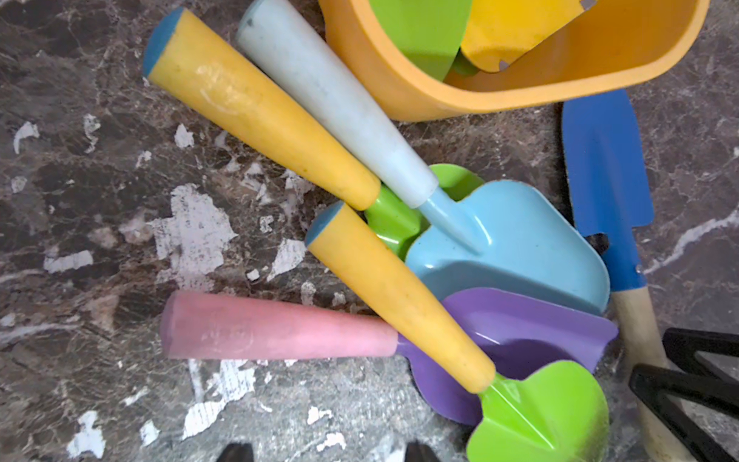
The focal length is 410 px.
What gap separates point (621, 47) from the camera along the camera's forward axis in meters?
0.197

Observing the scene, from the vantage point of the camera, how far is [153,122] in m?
0.169

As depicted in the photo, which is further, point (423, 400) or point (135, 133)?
point (423, 400)

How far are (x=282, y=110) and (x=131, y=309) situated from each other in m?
0.103

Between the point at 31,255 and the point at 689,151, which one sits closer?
the point at 31,255

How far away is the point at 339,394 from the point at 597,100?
0.691 ft

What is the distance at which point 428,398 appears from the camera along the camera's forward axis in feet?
0.680

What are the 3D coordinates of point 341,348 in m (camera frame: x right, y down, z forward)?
(-0.013, 0.049, 0.180)

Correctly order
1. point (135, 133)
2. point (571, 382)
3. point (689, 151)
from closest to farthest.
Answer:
point (135, 133)
point (571, 382)
point (689, 151)

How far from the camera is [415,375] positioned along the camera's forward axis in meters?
0.205

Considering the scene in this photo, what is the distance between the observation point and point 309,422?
0.192 metres

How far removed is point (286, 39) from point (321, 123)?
3.3 centimetres

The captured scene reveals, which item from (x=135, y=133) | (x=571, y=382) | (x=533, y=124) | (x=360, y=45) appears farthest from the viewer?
(x=533, y=124)

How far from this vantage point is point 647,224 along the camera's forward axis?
0.257 meters

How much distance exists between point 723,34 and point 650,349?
0.201 metres

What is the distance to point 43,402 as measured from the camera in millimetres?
153

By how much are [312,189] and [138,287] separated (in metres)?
0.087

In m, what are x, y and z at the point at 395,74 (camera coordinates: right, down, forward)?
(0.008, -0.049, 0.138)

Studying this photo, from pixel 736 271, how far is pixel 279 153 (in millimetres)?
310

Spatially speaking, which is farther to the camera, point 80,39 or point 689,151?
point 689,151

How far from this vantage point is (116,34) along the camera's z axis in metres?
0.165

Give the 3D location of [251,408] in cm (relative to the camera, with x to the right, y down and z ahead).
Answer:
(-5.5, 7.7, 18.3)

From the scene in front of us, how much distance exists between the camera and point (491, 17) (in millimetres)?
196
